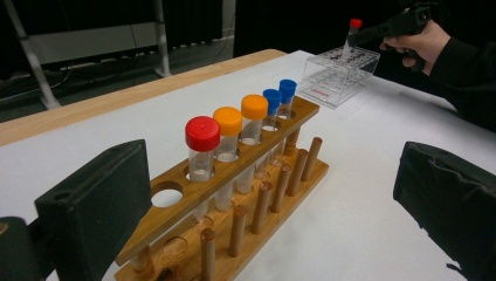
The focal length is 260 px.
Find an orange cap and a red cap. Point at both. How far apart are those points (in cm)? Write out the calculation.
Orange cap: pixel (228, 117), depth ≈ 17.4 cm
Red cap: pixel (201, 129), depth ≈ 15.0 cm
Difference across the image ≈ 1.7 cm
Depth difference = 17.4 - 15.0 = 2.4 cm
Total distance = √(difference across the image² + depth difference²) = √(1.7² + 2.4²) = 2.9 cm
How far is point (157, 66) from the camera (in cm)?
203.0
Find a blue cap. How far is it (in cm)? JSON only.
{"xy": [273, 95], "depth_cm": 21.8}
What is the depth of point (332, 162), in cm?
34.4
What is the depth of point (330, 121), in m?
0.430
